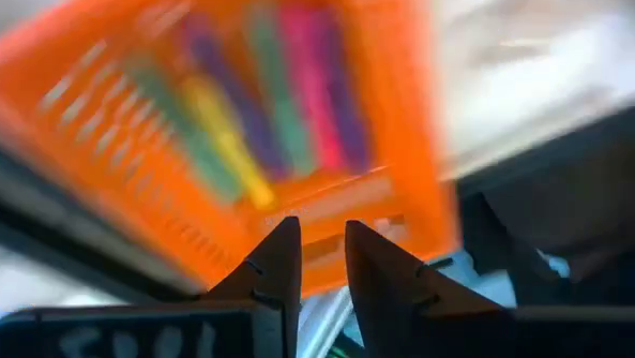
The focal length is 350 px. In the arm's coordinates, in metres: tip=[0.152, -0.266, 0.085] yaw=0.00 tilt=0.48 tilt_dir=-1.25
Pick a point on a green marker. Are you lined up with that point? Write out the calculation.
Green marker: pixel (265, 42)
Spot straight below the gripper: (292, 106)
Error right in the image: about -0.010 m
Error up in the image: about 0.030 m
Image right, in the arm's axes = (cos(yaw), sin(yaw)) = (cos(0.00), sin(0.00)) = (1.000, 0.000)
Image up, in the arm's axes = (-sin(yaw), cos(yaw)) = (0.000, 1.000)
Move = error right * image right + error up * image up = -0.010 * (1.000, 0.000) + 0.030 * (0.000, 1.000) = (-0.010, 0.030) m
Goal = tip + move = (0.152, -0.266) + (-0.010, 0.030) = (0.142, -0.236) m
Distance to move = sqrt((-0.010)^2 + 0.030^2) = 0.032 m
Lined up (within 0.02 m)? 0.032 >= 0.02, so no
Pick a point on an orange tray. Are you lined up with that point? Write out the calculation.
Orange tray: pixel (101, 148)
Spot straight below the gripper: (292, 106)
Error right in the image: about -0.072 m
Error up in the image: about 0.013 m (as if seen from straight overhead; perspective puts the point's pixel below the landing spot)
Image right, in the arm's axes = (cos(yaw), sin(yaw)) = (cos(0.00), sin(0.00)) = (1.000, 0.000)
Image up, in the arm's axes = (-sin(yaw), cos(yaw)) = (0.000, 1.000)
Move = error right * image right + error up * image up = -0.072 * (1.000, 0.000) + 0.013 * (0.000, 1.000) = (-0.072, 0.013) m
Goal = tip + move = (0.152, -0.266) + (-0.072, 0.013) = (0.080, -0.253) m
Distance to move = sqrt((-0.072)^2 + 0.013^2) = 0.073 m
Lined up (within 0.02 m)? 0.073 >= 0.02, so no
